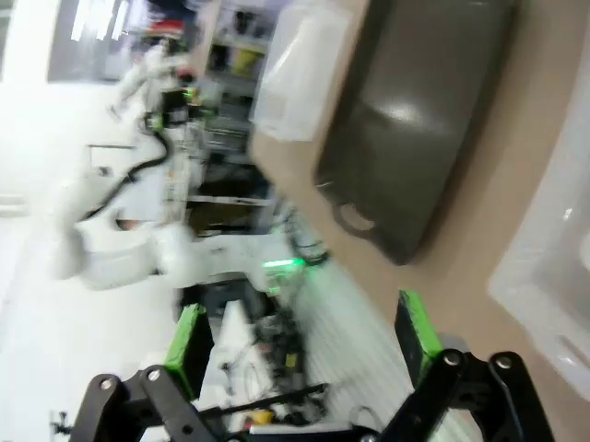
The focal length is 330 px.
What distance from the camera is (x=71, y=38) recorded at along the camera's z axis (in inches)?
137.40

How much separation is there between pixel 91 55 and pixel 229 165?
3.51 m

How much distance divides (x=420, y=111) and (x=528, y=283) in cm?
26.2

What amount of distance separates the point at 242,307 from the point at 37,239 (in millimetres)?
3758

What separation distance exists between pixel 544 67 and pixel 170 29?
13.320 feet

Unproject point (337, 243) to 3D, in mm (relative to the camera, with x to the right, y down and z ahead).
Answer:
(73, 25, 586)

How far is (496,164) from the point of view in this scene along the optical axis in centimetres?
32.0

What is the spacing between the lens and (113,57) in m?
4.33

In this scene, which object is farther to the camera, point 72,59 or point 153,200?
point 72,59

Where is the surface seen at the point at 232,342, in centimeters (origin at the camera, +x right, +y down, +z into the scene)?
(-25.2, 45.0, 126.7)

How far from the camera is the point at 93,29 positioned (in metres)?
3.69

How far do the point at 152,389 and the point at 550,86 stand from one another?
15.64 inches

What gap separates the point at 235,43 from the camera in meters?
2.09

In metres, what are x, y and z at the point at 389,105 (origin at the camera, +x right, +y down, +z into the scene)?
(0.141, -0.187, 0.469)

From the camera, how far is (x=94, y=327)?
9.181ft

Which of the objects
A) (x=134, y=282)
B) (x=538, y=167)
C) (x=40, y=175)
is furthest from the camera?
(x=40, y=175)

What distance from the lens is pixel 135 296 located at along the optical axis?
329.3 centimetres

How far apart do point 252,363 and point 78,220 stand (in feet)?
2.41

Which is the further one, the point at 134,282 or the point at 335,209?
the point at 134,282

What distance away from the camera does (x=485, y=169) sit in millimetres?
333

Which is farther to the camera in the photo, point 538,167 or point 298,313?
point 298,313

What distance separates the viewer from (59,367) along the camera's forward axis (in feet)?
7.53

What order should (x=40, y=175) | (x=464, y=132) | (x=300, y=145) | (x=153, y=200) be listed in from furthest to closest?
1. (x=40, y=175)
2. (x=153, y=200)
3. (x=300, y=145)
4. (x=464, y=132)
